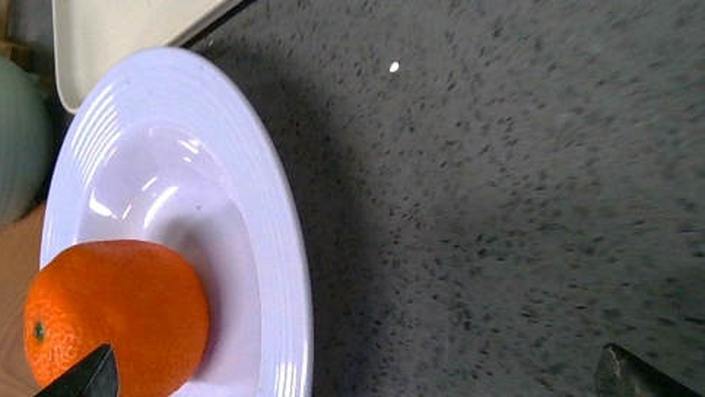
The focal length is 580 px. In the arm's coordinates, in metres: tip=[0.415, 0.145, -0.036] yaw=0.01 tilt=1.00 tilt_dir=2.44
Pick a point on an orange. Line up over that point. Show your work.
Orange: pixel (126, 294)
Spot straight below the gripper: (550, 331)
Gap right in the picture ≈ -0.143 m
Gap up in the picture ≈ 0.002 m
Picture right, in the arm's axes = (cos(yaw), sin(yaw)) = (cos(0.01), sin(0.01)) = (1.000, 0.010)
Picture up, in the arm's axes = (-sin(yaw), cos(yaw)) = (-0.010, 1.000)
Move = gap right × picture right + gap up × picture up = -0.143 × (1.000, 0.010) + 0.002 × (-0.010, 1.000) = (-0.143, 0.001) m
New position = tip + move = (0.415, 0.145) + (-0.143, 0.001) = (0.272, 0.146) m
Distance to move = √((-0.143)² + 0.001²) = 0.143 m
Lined up already (within 0.02 m)? 0.143 ≥ 0.02, so no
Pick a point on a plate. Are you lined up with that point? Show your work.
Plate: pixel (168, 159)
Spot straight below the gripper: (550, 331)
Gap right in the picture ≈ -0.162 m
Gap up in the picture ≈ 0.062 m
Picture right, in the arm's axes = (cos(yaw), sin(yaw)) = (cos(0.01), sin(0.01)) = (1.000, 0.010)
Picture up, in the arm's axes = (-sin(yaw), cos(yaw)) = (-0.010, 1.000)
Move = gap right × picture right + gap up × picture up = -0.162 × (1.000, 0.010) + 0.062 × (-0.010, 1.000) = (-0.163, 0.060) m
New position = tip + move = (0.415, 0.145) + (-0.163, 0.060) = (0.252, 0.205) m
Distance to move = √((-0.163)² + 0.060²) = 0.174 m
Lined up (within 0.02 m)? 0.174 ≥ 0.02, so no
